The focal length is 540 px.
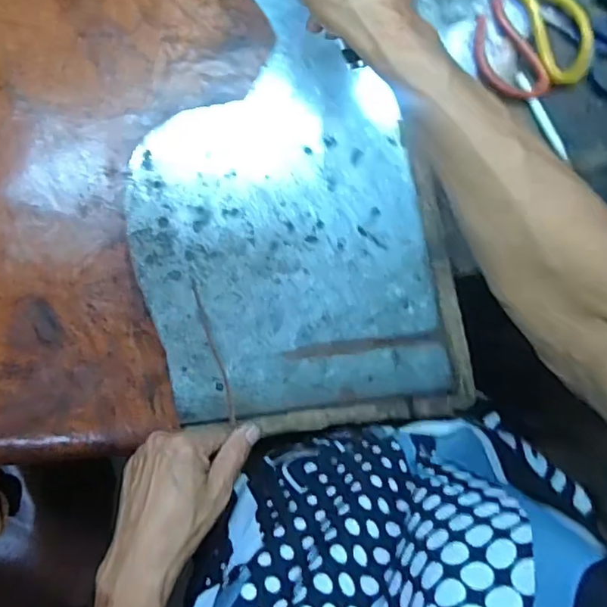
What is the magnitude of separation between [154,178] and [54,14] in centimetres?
19.3

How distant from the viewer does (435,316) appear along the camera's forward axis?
51.9 cm

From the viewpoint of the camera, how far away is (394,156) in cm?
50.3

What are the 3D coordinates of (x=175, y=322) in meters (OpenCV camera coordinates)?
(-0.122, 0.016, 0.505)

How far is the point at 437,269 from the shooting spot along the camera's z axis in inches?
20.25

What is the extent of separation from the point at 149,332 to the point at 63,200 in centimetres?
14.9

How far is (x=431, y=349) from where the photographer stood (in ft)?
1.705

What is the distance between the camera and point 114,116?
47.7 cm

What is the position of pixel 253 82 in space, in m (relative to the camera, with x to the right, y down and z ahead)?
(-0.048, -0.210, 0.488)

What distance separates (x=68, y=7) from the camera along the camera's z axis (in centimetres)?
46.0

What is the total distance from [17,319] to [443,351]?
0.392 metres

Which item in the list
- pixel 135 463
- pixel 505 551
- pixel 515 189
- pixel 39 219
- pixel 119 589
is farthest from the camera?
pixel 39 219

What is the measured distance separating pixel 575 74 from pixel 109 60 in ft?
1.445

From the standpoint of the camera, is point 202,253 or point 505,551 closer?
point 505,551

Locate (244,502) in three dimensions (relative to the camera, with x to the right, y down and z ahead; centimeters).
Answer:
(-5.2, 15.6, 47.2)

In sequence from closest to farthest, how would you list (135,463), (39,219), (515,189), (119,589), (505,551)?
(505,551) < (515,189) < (119,589) < (135,463) < (39,219)

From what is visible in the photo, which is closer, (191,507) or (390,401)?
(191,507)

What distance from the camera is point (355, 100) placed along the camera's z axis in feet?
1.648

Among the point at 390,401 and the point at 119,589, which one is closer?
the point at 119,589

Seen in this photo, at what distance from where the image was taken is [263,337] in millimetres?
511

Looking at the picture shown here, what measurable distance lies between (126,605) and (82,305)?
0.795 feet

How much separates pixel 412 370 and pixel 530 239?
0.199 metres

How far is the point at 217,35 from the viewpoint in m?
0.475
